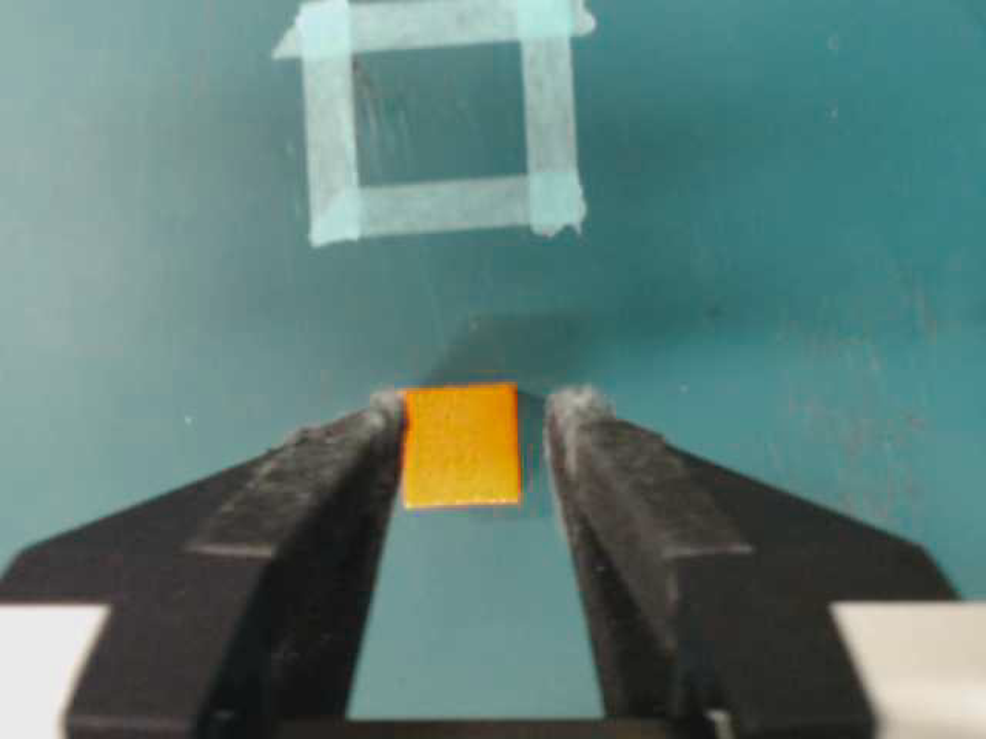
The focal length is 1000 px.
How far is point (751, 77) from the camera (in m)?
0.244
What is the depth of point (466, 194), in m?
0.242
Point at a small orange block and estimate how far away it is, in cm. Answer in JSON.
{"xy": [461, 444], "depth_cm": 20.8}
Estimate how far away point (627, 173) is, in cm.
24.2
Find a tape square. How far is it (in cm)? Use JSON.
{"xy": [446, 125], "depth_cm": 24.4}
